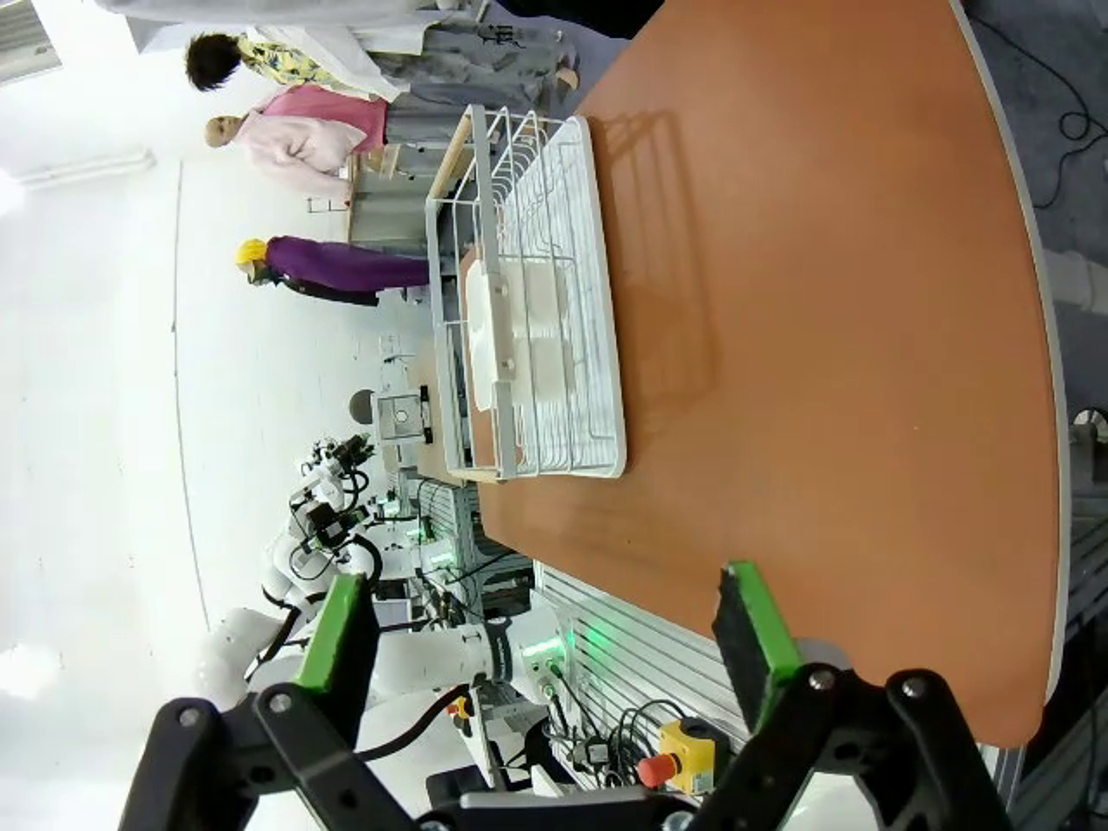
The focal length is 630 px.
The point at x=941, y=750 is 0.24 m above the table.
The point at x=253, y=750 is 0.34 m above the table.
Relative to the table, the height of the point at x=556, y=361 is 0.09 m.
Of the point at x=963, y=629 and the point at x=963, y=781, the point at x=963, y=629 is lower.
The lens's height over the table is 0.32 m.
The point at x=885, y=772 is 0.23 m above the table.
